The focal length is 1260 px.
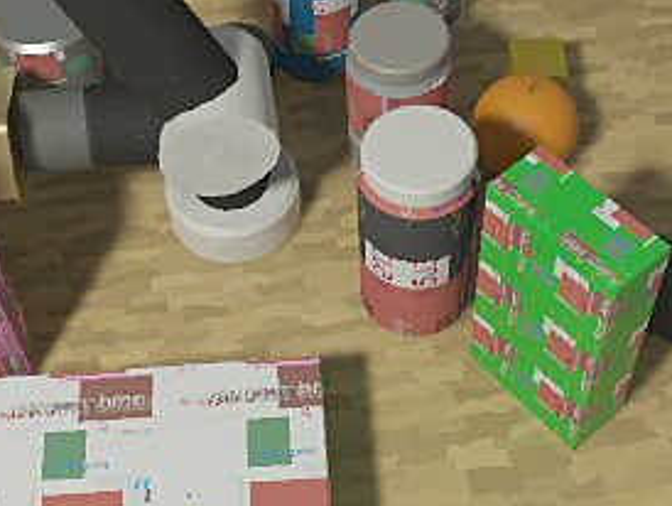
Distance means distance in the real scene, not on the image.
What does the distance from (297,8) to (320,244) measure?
0.16 metres

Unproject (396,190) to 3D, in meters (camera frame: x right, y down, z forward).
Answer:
(0.031, -0.032, 0.654)

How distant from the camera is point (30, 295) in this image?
797 mm

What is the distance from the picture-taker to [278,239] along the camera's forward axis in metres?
0.80

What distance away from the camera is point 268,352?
76.7 cm

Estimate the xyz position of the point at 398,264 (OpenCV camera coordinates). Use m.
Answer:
(0.035, 0.006, 0.703)

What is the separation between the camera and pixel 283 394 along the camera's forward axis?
0.68 m

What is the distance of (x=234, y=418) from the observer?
2.203 ft

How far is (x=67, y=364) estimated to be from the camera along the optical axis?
76.7 cm

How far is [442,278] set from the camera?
71.7cm

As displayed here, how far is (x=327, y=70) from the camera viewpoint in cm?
87.5

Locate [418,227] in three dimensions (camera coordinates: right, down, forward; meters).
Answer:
(0.043, -0.014, 0.671)

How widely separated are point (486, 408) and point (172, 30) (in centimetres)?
28.2

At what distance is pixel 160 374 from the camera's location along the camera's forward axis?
2.260ft
